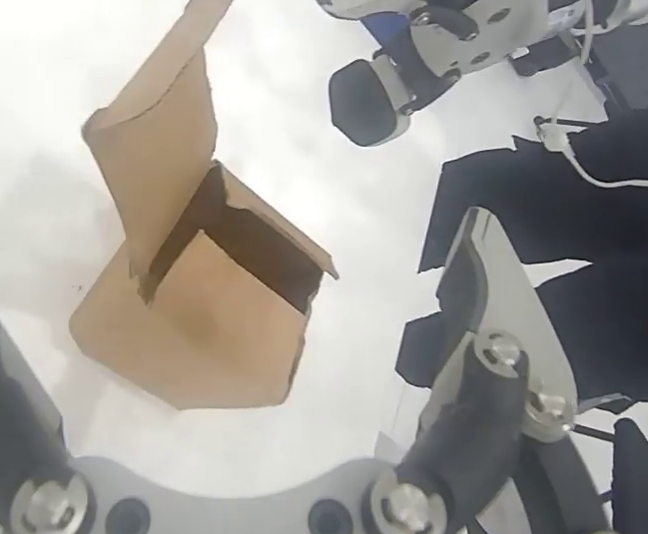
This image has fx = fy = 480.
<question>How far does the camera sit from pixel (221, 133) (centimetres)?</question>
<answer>33.5</answer>
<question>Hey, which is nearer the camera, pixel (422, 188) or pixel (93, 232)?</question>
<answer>pixel (93, 232)</answer>
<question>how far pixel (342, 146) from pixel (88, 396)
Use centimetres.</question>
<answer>30.4</answer>
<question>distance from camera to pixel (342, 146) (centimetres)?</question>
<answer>43.8</answer>
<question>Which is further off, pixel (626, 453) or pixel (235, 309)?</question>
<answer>pixel (626, 453)</answer>
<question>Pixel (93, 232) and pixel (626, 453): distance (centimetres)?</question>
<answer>167.5</answer>
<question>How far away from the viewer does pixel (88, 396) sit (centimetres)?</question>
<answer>22.9</answer>
